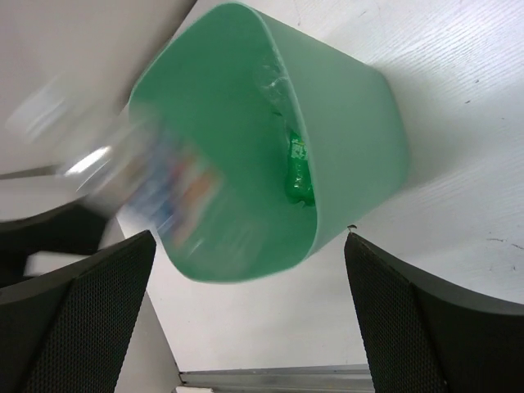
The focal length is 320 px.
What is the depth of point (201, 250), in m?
0.347
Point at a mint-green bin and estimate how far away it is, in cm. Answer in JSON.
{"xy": [199, 83], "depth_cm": 33.7}
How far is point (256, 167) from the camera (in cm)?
45.6
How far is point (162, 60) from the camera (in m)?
0.279
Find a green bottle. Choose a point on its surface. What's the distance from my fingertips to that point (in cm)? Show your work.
Where the fingertips would meet: pixel (248, 237), depth: about 14.9 cm
Green bottle: pixel (299, 187), depth: about 46.7 cm
Forward = object depth - fingertip depth = 46.7 - 14.9 = 31.8 cm
Right of the fingertips: about 6.0 cm
Down from the fingertips: about -3.6 cm
Straight-line distance = sqrt(forward^2 + right^2 + down^2) = sqrt(31.8^2 + 6.0^2 + (-3.6)^2) = 32.6 cm
